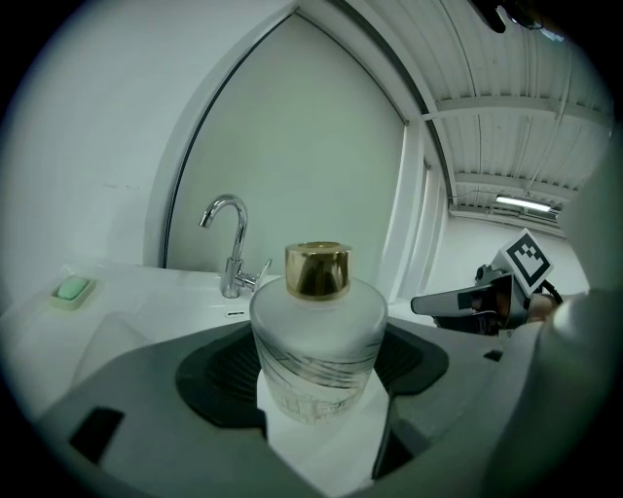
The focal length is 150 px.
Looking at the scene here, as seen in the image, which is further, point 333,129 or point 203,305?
point 333,129

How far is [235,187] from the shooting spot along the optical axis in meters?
0.499

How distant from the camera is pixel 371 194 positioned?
105.0cm

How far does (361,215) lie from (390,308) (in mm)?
889

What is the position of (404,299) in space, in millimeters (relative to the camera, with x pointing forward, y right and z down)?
(2033, 1440, 799)

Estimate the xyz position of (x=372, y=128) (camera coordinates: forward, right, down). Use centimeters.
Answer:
(93.1, 47.1, -95.4)

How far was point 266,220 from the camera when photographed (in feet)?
1.987

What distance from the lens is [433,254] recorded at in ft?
7.970

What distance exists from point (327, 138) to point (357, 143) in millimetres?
291

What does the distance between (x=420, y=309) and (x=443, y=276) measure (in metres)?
4.304

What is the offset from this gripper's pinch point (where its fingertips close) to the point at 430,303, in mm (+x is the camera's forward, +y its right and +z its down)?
(44, 145, 19)

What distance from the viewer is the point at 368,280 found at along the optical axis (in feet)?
4.190

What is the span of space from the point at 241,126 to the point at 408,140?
176.1 centimetres

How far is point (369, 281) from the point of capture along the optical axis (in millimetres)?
1294

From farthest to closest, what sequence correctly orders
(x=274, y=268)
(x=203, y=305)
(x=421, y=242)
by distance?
(x=421, y=242) > (x=274, y=268) > (x=203, y=305)

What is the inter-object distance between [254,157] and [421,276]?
98.49 inches

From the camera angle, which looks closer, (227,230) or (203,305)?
(203,305)

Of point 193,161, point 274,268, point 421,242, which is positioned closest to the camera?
point 193,161

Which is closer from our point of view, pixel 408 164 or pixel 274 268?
pixel 274 268

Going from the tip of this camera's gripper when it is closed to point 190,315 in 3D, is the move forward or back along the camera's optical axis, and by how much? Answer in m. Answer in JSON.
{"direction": "forward", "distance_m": 0.152}

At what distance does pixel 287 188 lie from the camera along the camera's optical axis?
635mm

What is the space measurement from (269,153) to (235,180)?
0.190 metres

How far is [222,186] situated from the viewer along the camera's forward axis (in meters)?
0.470

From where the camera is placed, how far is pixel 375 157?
1010 mm

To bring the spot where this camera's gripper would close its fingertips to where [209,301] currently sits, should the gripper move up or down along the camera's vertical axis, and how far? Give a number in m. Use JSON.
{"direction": "down", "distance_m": 0.082}

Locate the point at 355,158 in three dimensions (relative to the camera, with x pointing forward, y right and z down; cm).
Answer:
(87.0, 28.5, -60.5)

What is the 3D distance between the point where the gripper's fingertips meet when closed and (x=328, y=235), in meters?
0.758
